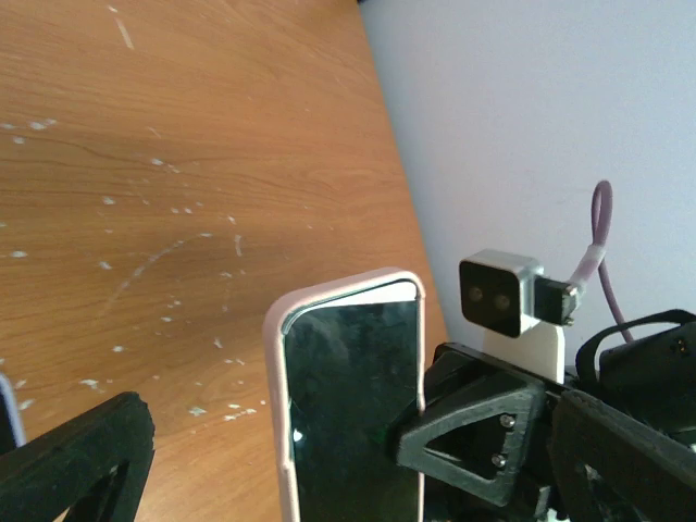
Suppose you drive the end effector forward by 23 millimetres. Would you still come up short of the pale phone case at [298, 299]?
Yes.
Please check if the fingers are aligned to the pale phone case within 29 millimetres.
Yes.
